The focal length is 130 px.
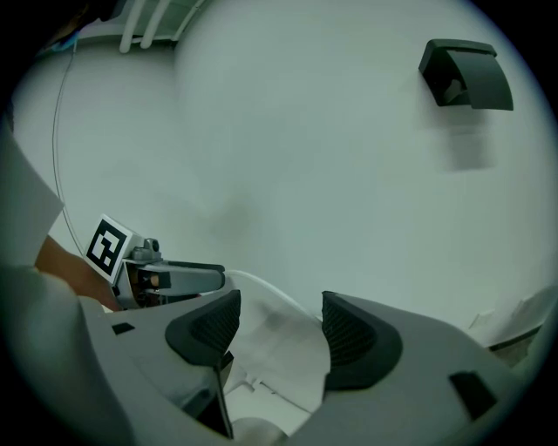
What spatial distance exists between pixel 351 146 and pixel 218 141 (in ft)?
1.475

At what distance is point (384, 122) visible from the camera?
0.189 metres

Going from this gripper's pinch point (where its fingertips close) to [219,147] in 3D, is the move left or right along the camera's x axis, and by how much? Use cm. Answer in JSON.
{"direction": "left", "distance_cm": 21.6}

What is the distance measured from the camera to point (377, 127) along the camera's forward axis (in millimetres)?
203

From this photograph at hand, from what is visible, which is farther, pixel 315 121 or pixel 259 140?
pixel 259 140

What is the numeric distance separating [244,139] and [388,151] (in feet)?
1.321

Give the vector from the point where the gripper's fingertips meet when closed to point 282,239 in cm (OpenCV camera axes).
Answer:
(1.7, -0.5, 26.8)

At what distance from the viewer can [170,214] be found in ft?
1.715

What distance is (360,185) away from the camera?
10.66 inches

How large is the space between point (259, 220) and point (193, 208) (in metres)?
0.319

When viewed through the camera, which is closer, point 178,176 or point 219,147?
point 219,147

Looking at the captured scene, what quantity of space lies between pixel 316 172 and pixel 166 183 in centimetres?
70.7

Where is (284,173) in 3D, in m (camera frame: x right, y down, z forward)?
(0.014, -0.137, 0.350)

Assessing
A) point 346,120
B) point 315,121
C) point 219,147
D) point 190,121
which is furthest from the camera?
point 190,121

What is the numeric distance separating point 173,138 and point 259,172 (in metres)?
0.626

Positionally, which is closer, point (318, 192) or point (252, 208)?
point (318, 192)

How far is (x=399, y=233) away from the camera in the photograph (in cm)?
24.9

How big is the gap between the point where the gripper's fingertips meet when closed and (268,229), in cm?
28.6

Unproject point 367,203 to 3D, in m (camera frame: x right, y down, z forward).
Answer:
(0.207, -0.047, 0.275)

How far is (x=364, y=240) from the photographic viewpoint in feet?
0.954

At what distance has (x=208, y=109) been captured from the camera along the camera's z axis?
438 mm

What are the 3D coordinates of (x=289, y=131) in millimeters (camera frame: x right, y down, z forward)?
(28, -250, 314)

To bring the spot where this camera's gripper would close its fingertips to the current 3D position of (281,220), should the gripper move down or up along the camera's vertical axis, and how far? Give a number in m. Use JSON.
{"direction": "up", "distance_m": 0.060}

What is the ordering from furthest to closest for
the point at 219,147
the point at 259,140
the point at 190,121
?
the point at 190,121
the point at 219,147
the point at 259,140

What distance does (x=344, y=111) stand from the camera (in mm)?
225

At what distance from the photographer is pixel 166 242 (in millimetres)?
520

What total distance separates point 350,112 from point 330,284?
0.430 meters
